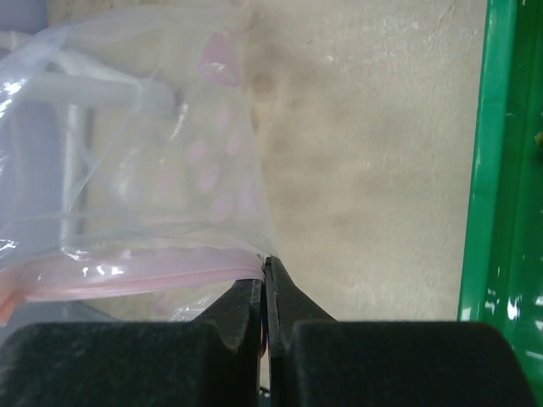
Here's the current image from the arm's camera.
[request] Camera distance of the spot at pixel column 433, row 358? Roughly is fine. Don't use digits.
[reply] Three centimetres
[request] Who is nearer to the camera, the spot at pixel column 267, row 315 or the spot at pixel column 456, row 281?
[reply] The spot at pixel column 267, row 315
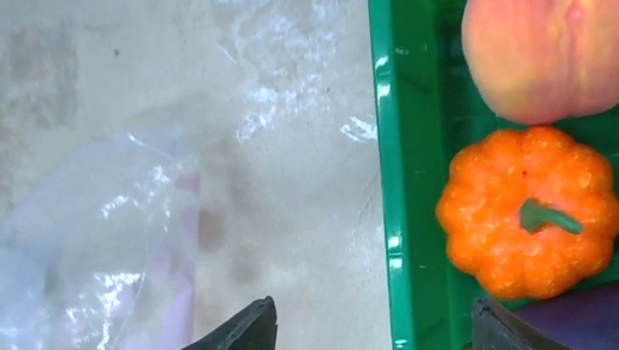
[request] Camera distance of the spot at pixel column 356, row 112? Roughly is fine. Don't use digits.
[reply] Thirty-one centimetres
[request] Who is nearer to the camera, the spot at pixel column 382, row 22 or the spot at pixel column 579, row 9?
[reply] The spot at pixel column 579, row 9
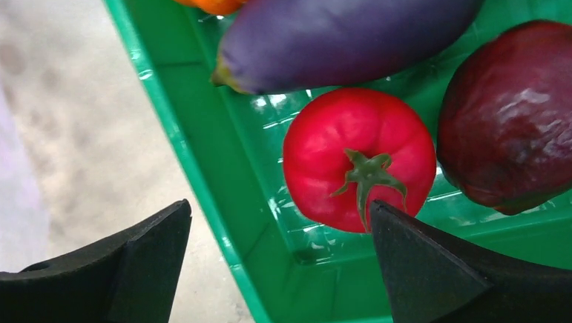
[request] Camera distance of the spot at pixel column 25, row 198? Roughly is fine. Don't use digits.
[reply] Thirty-two centimetres
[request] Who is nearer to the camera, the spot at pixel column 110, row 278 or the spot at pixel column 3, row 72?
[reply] The spot at pixel column 110, row 278
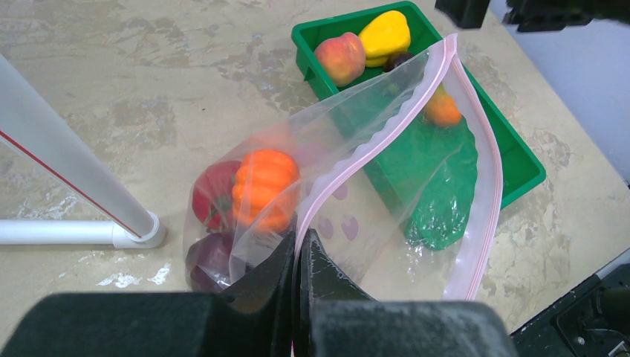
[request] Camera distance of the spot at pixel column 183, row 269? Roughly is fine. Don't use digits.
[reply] Thirty-six centimetres
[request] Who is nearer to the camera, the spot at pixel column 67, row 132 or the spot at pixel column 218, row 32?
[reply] The spot at pixel column 67, row 132
